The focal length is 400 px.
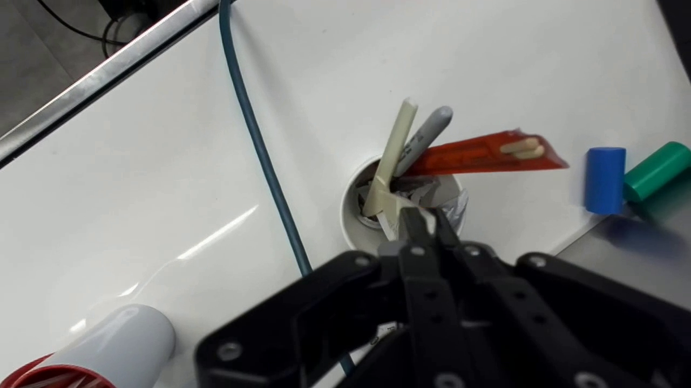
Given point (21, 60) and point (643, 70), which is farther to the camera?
point (21, 60)

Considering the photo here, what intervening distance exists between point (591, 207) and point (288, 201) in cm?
29.8

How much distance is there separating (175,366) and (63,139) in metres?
0.249

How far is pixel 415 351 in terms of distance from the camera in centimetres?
7.7

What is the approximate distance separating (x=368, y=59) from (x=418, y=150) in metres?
0.160

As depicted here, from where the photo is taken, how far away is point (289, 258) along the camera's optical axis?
0.396 m

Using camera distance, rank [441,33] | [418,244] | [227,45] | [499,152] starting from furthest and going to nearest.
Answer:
[441,33]
[227,45]
[499,152]
[418,244]

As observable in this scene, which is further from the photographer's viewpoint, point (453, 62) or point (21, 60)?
point (21, 60)

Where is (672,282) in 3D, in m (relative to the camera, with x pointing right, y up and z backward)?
(0.242, -0.065, -0.296)

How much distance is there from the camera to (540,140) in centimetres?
16.6

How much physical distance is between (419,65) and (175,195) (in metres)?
0.261

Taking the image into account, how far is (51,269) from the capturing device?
1.277ft

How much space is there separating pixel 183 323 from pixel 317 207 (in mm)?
183

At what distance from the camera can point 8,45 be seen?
1168mm

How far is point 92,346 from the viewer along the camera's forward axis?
0.308 m

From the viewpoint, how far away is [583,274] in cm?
11.5

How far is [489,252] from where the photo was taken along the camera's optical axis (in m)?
0.128

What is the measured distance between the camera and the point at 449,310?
0.092 meters

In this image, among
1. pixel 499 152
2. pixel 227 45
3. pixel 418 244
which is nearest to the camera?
pixel 418 244

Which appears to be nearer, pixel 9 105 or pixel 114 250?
pixel 114 250

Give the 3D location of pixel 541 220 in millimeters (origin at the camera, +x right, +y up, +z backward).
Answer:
(196, -25, -402)

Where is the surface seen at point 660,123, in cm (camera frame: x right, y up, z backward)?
(30.4, 7.1, -38.6)

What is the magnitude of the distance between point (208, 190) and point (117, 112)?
0.350 feet
